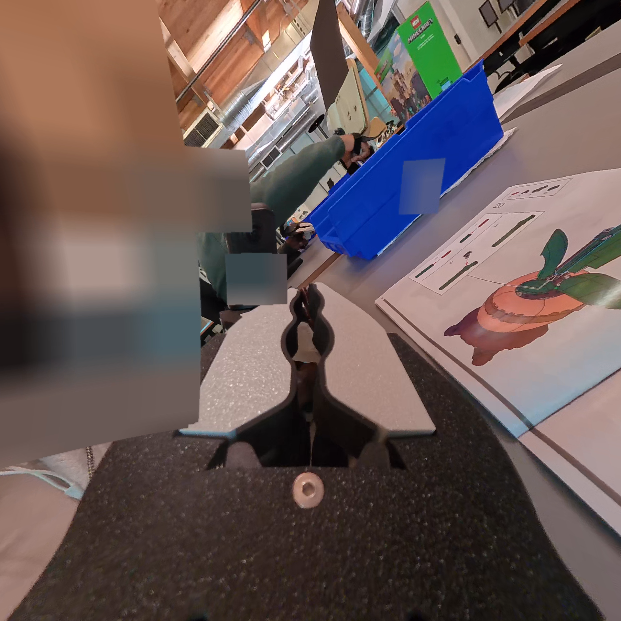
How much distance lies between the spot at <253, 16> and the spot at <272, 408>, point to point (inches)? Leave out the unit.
213.9
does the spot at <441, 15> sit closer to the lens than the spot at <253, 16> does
nope
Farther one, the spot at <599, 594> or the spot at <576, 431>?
spot at <576, 431>
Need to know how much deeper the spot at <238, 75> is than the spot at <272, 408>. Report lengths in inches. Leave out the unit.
167.4
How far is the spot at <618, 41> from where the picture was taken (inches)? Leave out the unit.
13.3
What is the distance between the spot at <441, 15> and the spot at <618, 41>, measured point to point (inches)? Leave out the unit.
240.7
